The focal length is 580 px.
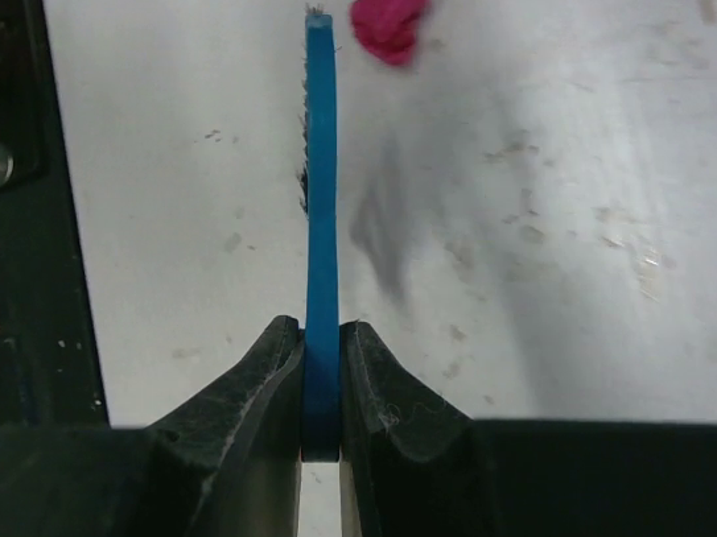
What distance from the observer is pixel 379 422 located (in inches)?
3.10

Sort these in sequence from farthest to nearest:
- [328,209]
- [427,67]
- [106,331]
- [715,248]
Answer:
1. [106,331]
2. [427,67]
3. [715,248]
4. [328,209]

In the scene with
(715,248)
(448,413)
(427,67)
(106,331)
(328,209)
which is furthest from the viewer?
(106,331)

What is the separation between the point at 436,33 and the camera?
0.884 feet

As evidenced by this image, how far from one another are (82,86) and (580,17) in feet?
0.945

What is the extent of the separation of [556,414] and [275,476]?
20.1 centimetres

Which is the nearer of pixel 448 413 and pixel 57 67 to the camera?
pixel 448 413

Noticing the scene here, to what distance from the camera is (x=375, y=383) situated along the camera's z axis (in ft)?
0.315

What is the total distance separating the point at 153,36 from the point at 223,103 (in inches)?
2.69

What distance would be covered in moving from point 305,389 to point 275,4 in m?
0.250

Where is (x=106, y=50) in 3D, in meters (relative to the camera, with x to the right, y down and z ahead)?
(-0.156, -0.135, 0.343)

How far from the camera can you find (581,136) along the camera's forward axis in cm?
24.7

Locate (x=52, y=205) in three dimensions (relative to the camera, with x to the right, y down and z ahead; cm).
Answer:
(-19.5, -4.0, 35.5)

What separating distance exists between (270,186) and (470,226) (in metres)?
0.107

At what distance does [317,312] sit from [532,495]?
100mm

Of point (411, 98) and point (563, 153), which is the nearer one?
point (563, 153)

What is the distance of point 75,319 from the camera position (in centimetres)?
34.7

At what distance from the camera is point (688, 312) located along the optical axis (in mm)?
232

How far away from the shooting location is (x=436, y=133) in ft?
0.884

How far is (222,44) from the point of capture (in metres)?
0.313

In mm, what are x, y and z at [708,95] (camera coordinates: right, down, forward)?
(138, -69, 230)

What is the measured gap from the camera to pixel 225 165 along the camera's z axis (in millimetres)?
311

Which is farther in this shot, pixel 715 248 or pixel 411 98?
pixel 411 98
